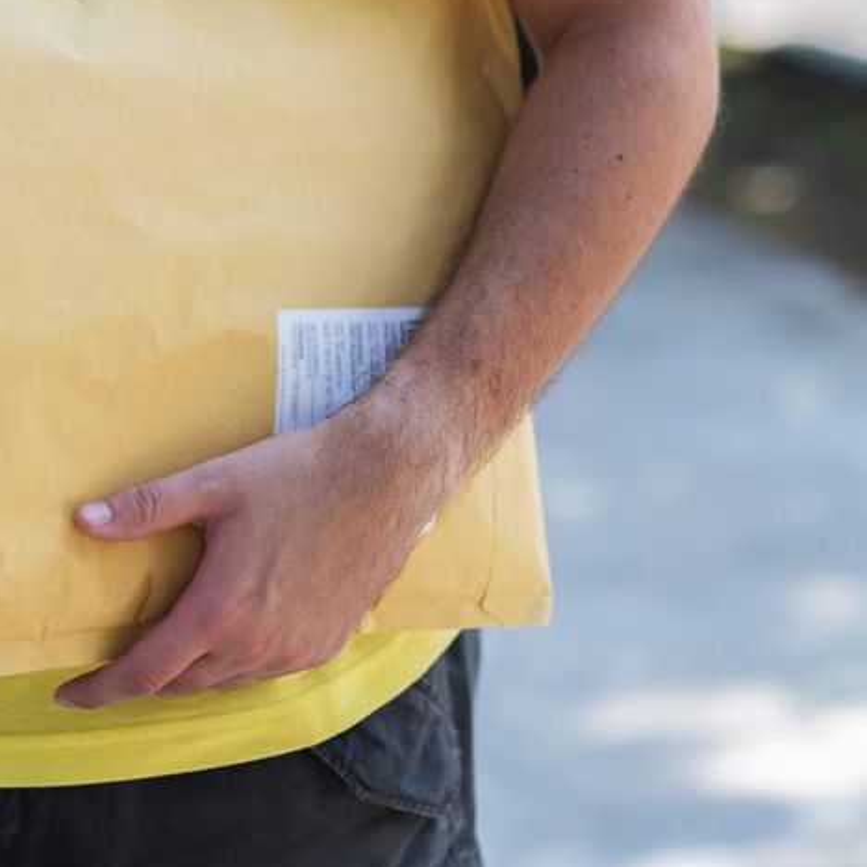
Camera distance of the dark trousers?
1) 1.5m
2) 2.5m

1

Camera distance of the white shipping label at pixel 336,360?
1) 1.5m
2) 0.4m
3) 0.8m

1

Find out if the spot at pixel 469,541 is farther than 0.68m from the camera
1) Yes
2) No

1

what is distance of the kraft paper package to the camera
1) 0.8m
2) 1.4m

2

